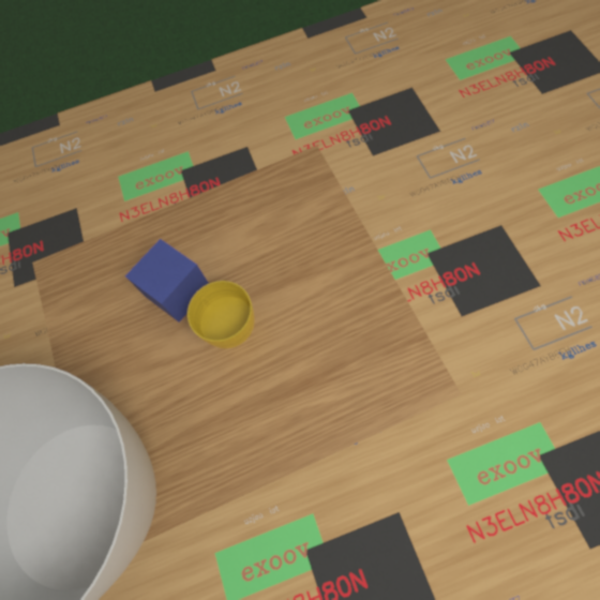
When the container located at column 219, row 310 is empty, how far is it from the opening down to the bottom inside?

0.03 m

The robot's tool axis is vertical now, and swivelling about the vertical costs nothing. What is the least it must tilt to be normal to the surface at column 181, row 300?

90°

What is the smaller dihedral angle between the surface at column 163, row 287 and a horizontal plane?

0°

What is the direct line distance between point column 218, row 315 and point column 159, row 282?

0.07 m

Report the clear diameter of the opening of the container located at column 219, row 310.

0.06 m

